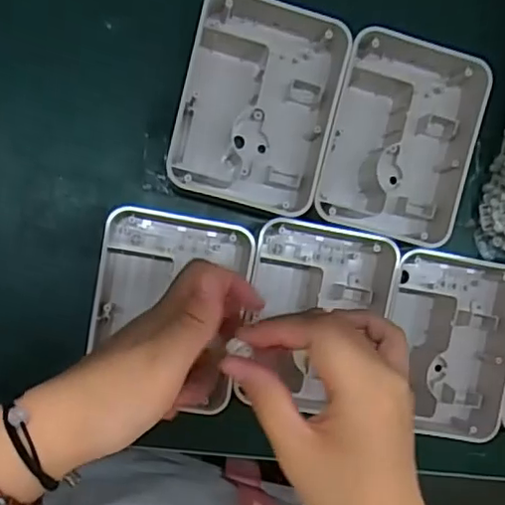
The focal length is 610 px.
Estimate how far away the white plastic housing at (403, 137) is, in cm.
42.4
